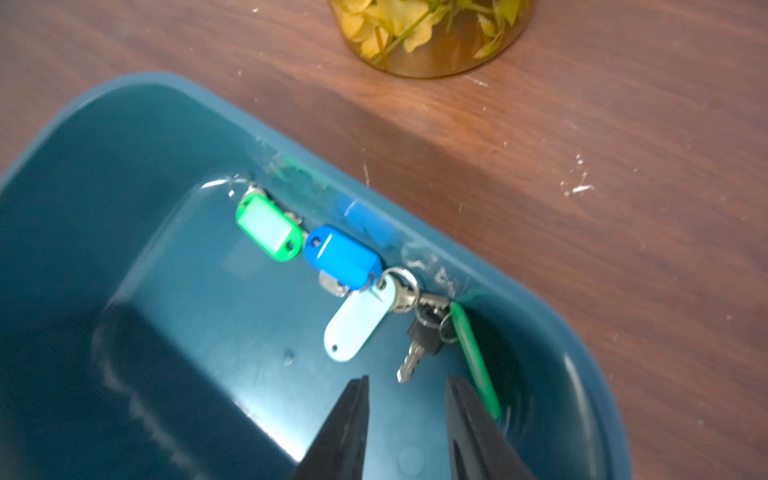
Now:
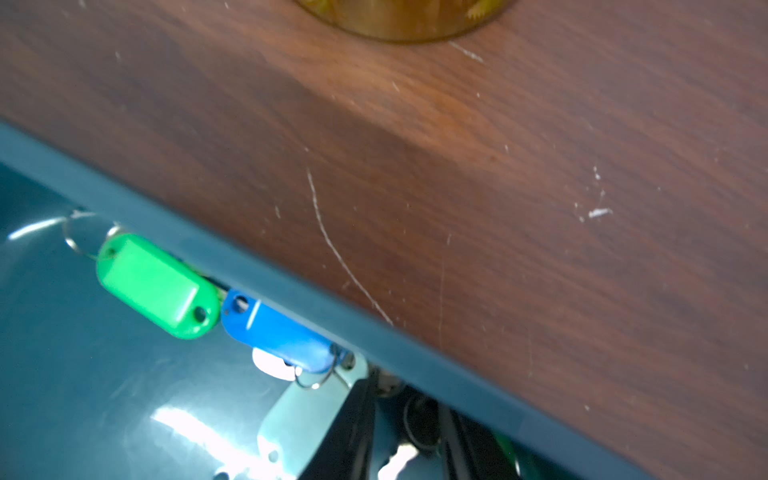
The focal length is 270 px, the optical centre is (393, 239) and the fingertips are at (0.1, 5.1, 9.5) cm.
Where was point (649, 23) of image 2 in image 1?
[624, 48]
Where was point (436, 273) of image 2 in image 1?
[450, 231]
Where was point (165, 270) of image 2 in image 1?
[273, 217]
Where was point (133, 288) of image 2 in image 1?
[254, 226]
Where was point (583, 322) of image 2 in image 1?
[569, 272]
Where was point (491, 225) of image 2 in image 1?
[492, 198]
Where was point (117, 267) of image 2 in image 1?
[247, 213]
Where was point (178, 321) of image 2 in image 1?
[277, 249]
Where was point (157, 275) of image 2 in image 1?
[268, 219]
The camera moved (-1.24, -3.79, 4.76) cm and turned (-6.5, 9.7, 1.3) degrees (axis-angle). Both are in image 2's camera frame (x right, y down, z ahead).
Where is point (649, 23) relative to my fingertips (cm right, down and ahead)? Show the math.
In image 1: (624, 48)
Lens distortion: small
With the camera's turn undone = (624, 48) rotated by (6.5, -9.7, -1.3) degrees = (565, 21)
Disparity in x = 565 - 649 = -84 px
Pixels from centre = 565 - 393 = 172 px
Depth = (focal length × move right - pixels from centre × move ahead) / disparity = (270 × (-1.24) - 172 × 4.76) / (-84) = (-334.8 - 818.72) / (-84) = -1153.52 / (-84) = 13.7 cm
Right of the camera ≈ 13.0 cm
Down from the camera ≈ -10.3 cm
From the fingertips = (right, down, depth) - fingertips = (13.0, -10.3, 13.7) - (0.1, 5.1, 9.5) = (12.9, -15.4, 4.2) cm
Between the fingers? no
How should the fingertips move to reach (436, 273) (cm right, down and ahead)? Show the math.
In image 1: (450, 231)
Lens distortion: small
With the camera's turn undone = (450, 231) rotated by (6.5, -9.7, -1.3) degrees = (403, 200)
Disparity in y = 200 - 273 = -73 px
Pixels from centre = 200 - 239 = -39 px
Depth = (focal length × move down - pixels from centre × move ahead) / disparity = (270 × (-3.79) - (-39) × 4.76) / (-73) = (-1023.3 - (-185.64)) / (-73) = -837.66 / (-73) = 11.5 cm
Right of the camera = (x - centre x) × depth / focal length = (436 - 393) × 11.5 / 270 = 1.8 cm
Down from the camera = (y - centre y) × depth / focal length = (273 - 239) × 11.5 / 270 = 1.4 cm
From the fingertips = (right, down, depth) - fingertips = (1.8, 1.4, 11.5) - (0.1, 5.1, 9.5) = (1.7, -3.7, 2.0) cm
Between the fingers? no
